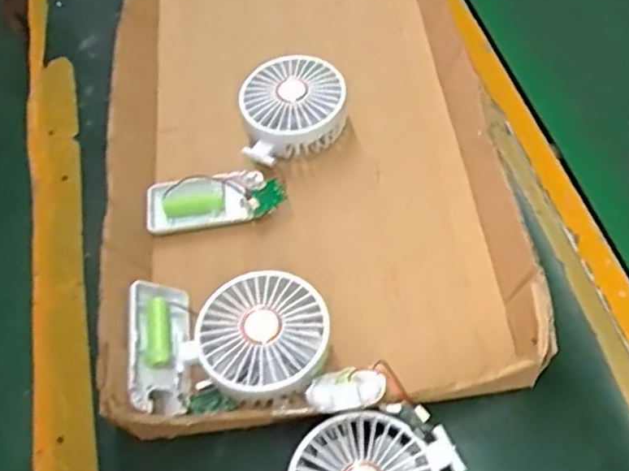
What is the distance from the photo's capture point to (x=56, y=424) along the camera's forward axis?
0.444m

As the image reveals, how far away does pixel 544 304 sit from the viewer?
0.394 meters

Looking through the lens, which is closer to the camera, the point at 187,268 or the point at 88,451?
the point at 88,451

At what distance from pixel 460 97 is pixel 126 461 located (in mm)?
373

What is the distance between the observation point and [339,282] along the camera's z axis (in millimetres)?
482

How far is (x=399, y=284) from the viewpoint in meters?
0.471

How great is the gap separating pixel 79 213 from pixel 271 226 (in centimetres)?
17.6

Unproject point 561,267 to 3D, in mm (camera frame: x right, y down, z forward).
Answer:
(179, 23, 459)

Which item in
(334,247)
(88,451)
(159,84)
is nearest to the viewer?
(88,451)

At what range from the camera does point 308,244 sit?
501mm

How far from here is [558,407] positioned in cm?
40.9

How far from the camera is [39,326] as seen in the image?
1.596 ft

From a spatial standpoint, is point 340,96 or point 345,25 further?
point 345,25

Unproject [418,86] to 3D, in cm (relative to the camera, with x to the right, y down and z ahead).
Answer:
(9.2, -13.1, 56.2)

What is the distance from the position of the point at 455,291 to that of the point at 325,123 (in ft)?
0.561

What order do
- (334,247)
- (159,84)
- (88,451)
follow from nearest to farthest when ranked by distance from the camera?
(88,451) < (334,247) < (159,84)

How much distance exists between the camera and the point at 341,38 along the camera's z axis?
0.629m

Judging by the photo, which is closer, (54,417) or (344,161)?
(54,417)

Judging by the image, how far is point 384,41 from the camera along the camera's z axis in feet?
2.002

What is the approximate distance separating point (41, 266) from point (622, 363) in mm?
440

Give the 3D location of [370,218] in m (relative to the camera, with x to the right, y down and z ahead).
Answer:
(0.045, -0.014, 0.503)

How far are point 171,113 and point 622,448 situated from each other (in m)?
0.446

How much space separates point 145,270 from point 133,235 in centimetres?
2.9
